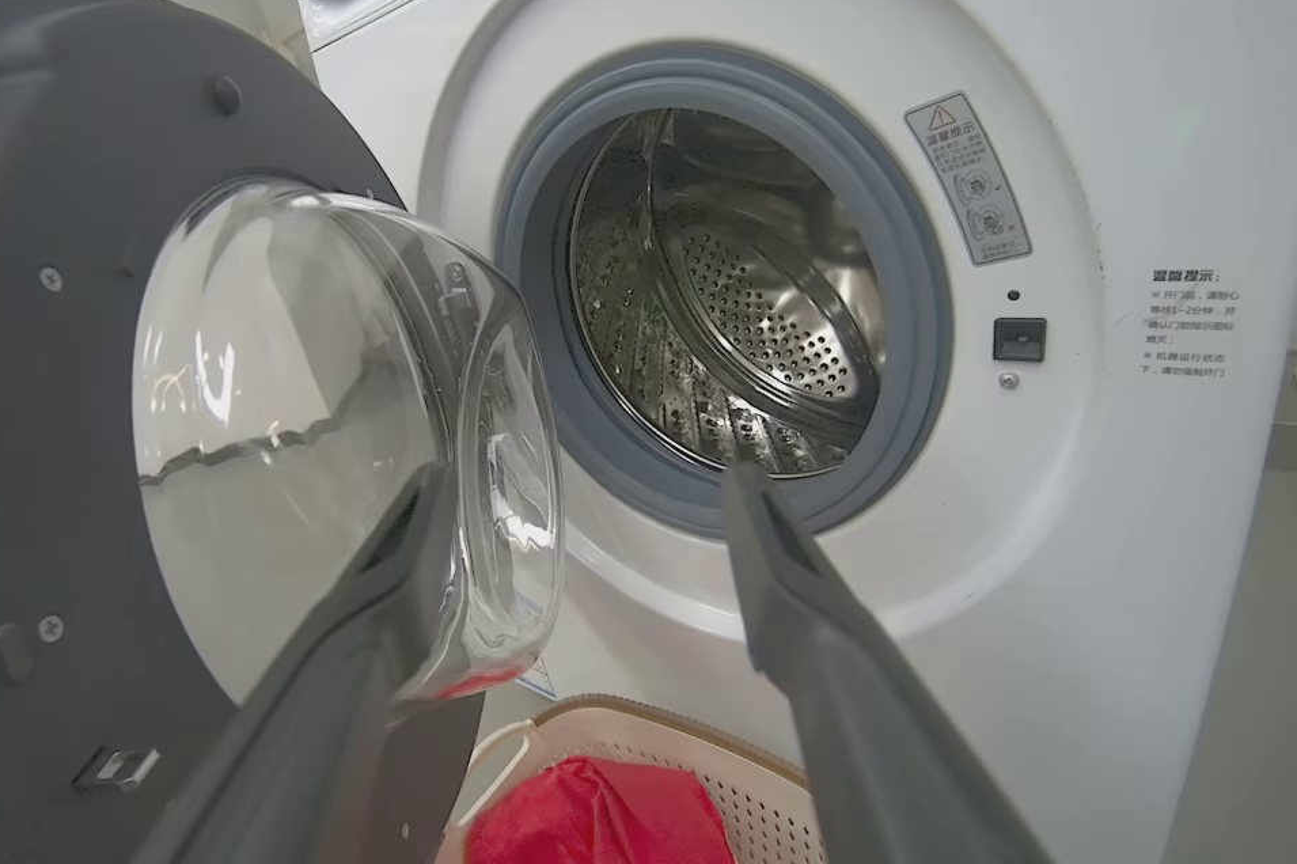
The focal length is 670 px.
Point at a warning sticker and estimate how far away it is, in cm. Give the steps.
Location: (945, 128)
Edge pixels: (934, 102), (1008, 258)
Apparent size = √((1008 − 934)² + (258 − 102)²) = 173 px
True size ≈ 8.0 cm
Distance = focal length × true size / apparent size = 670 × 8.0 / 173 = 31.0 cm
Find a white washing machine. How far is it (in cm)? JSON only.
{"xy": [861, 141], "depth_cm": 32.7}
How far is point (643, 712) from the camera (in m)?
0.533
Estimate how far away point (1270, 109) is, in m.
0.220
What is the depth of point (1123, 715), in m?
0.330
